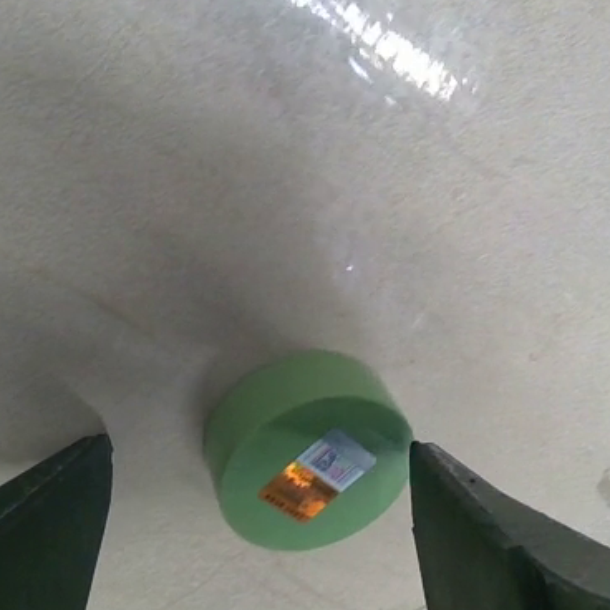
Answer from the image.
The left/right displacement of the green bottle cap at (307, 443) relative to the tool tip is 1.1 cm right.
